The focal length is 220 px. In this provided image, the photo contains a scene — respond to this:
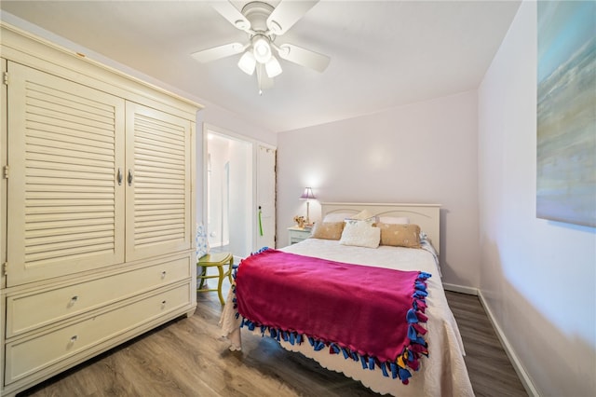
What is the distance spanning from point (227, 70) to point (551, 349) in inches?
122

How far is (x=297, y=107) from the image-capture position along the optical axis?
3.12 metres

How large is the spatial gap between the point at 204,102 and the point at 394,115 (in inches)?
107

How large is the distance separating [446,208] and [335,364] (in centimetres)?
248

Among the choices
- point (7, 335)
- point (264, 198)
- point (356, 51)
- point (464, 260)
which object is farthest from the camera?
point (264, 198)

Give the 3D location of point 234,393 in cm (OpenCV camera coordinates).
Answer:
(-40, 121, 134)

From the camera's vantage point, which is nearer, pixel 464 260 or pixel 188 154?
pixel 188 154

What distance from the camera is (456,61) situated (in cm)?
209

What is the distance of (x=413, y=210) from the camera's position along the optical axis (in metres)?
2.97

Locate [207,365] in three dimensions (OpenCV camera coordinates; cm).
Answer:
(-66, 121, 156)

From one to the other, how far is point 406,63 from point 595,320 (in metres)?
2.19

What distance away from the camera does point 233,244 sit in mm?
4285

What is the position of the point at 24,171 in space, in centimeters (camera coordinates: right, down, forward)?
(-164, -17, 130)

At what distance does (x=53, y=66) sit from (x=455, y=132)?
12.8ft

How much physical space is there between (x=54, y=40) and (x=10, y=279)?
1.85 m

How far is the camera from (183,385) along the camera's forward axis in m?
1.40

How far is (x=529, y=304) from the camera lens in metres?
1.36

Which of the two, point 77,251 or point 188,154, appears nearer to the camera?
point 77,251

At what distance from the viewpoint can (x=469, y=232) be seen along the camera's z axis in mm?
2730

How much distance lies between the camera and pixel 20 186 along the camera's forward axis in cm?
128

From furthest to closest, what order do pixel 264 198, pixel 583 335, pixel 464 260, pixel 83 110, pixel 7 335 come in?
pixel 264 198 > pixel 464 260 > pixel 83 110 > pixel 7 335 > pixel 583 335

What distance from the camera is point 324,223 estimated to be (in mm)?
3049

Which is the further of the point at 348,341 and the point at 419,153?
the point at 419,153
